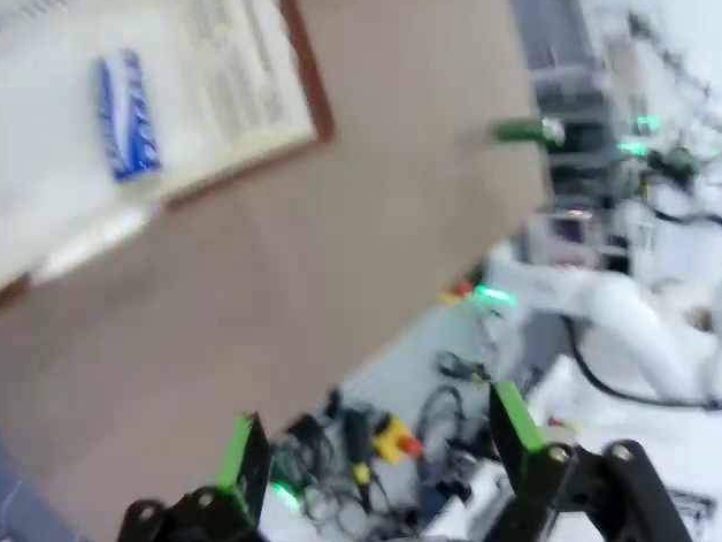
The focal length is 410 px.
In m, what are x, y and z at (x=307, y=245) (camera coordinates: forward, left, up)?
(0.555, 0.072, 0.034)

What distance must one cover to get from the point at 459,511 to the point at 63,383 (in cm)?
95.8

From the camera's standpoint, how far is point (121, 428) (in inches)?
15.65

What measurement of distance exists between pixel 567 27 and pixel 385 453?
465.0 cm

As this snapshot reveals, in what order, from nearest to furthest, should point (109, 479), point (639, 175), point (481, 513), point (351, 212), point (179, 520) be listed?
point (179, 520)
point (109, 479)
point (351, 212)
point (481, 513)
point (639, 175)

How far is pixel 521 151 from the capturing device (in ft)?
3.059

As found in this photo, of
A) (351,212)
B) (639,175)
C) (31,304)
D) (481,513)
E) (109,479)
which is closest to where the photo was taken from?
(31,304)

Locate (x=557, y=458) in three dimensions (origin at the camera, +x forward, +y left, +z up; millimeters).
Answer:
(91, -50, -48)

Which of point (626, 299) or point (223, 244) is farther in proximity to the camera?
point (626, 299)

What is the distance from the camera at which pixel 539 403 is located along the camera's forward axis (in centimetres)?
126.5

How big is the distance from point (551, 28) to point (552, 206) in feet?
6.434

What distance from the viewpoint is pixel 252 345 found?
513 millimetres

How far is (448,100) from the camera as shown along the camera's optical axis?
2.384 feet

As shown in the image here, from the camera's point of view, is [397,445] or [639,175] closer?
[397,445]

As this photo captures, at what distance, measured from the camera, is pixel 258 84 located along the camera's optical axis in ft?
0.999

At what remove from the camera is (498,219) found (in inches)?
34.83

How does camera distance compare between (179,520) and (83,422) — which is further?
(83,422)

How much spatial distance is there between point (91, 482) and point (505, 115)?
3.332 ft

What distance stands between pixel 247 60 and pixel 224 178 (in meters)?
0.121

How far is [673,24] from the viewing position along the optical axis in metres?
2.556

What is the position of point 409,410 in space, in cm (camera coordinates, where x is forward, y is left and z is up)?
(93.8, -11.5, -32.8)

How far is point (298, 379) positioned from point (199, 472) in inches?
7.49

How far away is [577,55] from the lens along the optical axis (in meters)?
3.709
